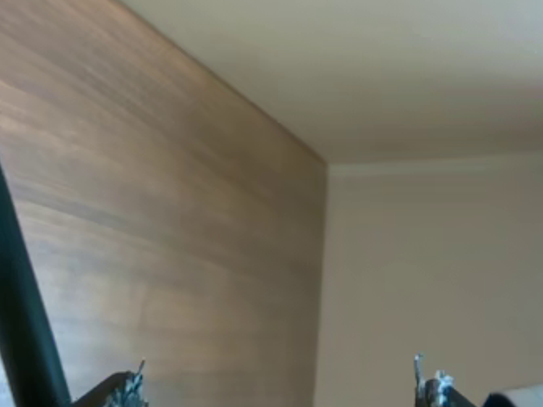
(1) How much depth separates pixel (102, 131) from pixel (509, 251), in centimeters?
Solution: about 31.7cm
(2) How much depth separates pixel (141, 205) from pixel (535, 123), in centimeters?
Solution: about 19.9cm
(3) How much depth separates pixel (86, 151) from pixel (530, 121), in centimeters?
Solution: about 25.6cm
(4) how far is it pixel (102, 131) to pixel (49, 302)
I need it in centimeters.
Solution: about 17.6cm
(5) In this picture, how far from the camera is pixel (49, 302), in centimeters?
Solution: about 47.5cm
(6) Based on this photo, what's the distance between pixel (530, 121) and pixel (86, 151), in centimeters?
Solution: about 62.9cm
